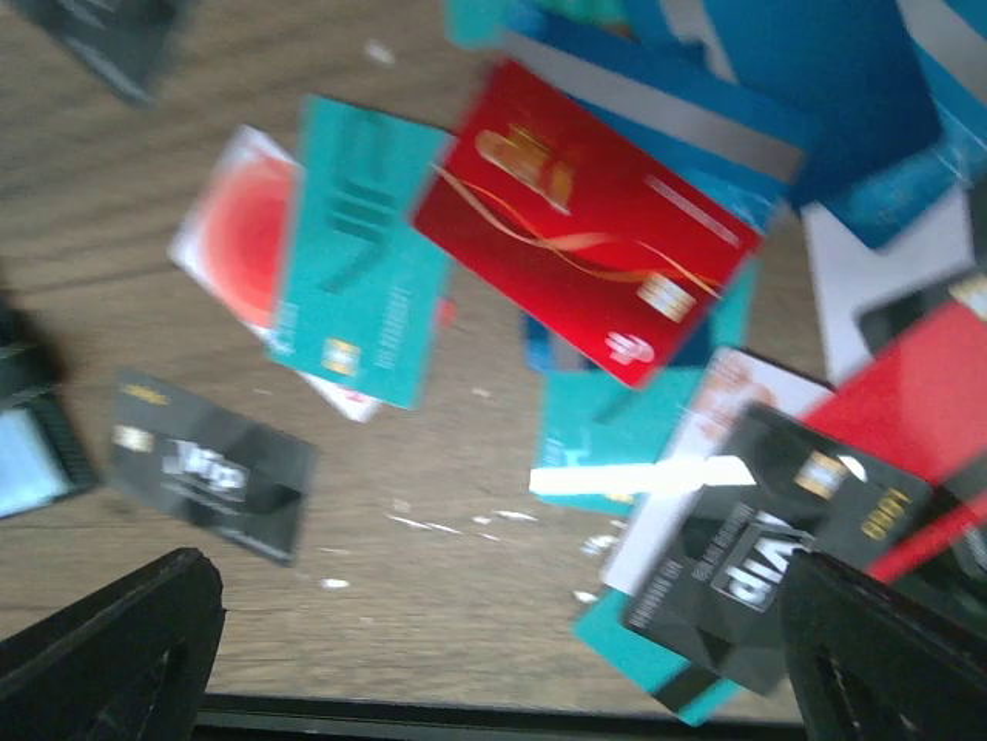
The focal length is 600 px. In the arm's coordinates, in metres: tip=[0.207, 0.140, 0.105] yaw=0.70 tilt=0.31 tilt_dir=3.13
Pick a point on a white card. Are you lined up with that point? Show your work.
White card: at (855, 277)
Spot straight below the gripper: (573, 410)
Offset right in the image ≈ 0.074 m
Offset up in the image ≈ 0.043 m
Image right, in the arm's axes = (cos(yaw), sin(yaw)) = (cos(0.70), sin(0.70)) = (0.765, 0.644)
Image up, in the arm's axes = (-sin(yaw), cos(yaw)) = (-0.644, 0.765)
Move = offset right × image right + offset up × image up = 0.074 × (0.765, 0.644) + 0.043 × (-0.644, 0.765) = (0.029, 0.081) m
Target = tip + move = (0.207, 0.140) + (0.029, 0.081) = (0.236, 0.221) m
Length of the move = √(0.029² + 0.081²) = 0.086 m
Lined up (within 0.02 m)? 0.086 ≥ 0.02, so no
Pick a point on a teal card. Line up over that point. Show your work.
Teal card: at (364, 278)
Spot straight below the gripper: (573, 410)
Offset right in the image ≈ -0.067 m
Offset up in the image ≈ 0.039 m
Image right, in the arm's axes = (cos(yaw), sin(yaw)) = (cos(0.70), sin(0.70)) = (0.765, 0.644)
Image up, in the arm's axes = (-sin(yaw), cos(yaw)) = (-0.644, 0.765)
Move = offset right × image right + offset up × image up = -0.067 × (0.765, 0.644) + 0.039 × (-0.644, 0.765) = (-0.076, -0.013) m
Target = tip + move = (0.207, 0.140) + (-0.076, -0.013) = (0.131, 0.127) m
Length of the move = √((-0.076)² + (-0.013)²) = 0.077 m
Lined up to begin with (within 0.02 m)? 0.077 ≥ 0.02, so no
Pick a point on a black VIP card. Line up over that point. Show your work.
Black VIP card: at (210, 466)
Spot straight below the gripper: (573, 410)
Offset right in the image ≈ -0.134 m
Offset up in the image ≈ -0.032 m
Image right, in the arm's axes = (cos(yaw), sin(yaw)) = (cos(0.70), sin(0.70)) = (0.765, 0.644)
Image up, in the arm's axes = (-sin(yaw), cos(yaw)) = (-0.644, 0.765)
Move = offset right × image right + offset up × image up = -0.134 × (0.765, 0.644) + (-0.032) × (-0.644, 0.765) = (-0.082, -0.111) m
Target = tip + move = (0.207, 0.140) + (-0.082, -0.111) = (0.125, 0.029) m
Length of the move = √((-0.082)² + (-0.111)²) = 0.138 m
Lined up to begin with (within 0.02 m)? 0.138 ≥ 0.02, so no
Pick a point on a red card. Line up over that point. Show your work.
Red card: at (588, 232)
Spot straight below the gripper: (573, 410)
Offset right in the image ≈ 0.003 m
Offset up in the image ≈ 0.054 m
Image right, in the arm's axes = (cos(yaw), sin(yaw)) = (cos(0.70), sin(0.70)) = (0.765, 0.644)
Image up, in the arm's axes = (-sin(yaw), cos(yaw)) = (-0.644, 0.765)
Move = offset right × image right + offset up × image up = 0.003 × (0.765, 0.644) + 0.054 × (-0.644, 0.765) = (-0.032, 0.043) m
Target = tip + move = (0.207, 0.140) + (-0.032, 0.043) = (0.175, 0.183) m
Length of the move = √((-0.032)² + 0.043²) = 0.054 m
Lined up to begin with (within 0.02 m)? 0.054 ≥ 0.02, so no
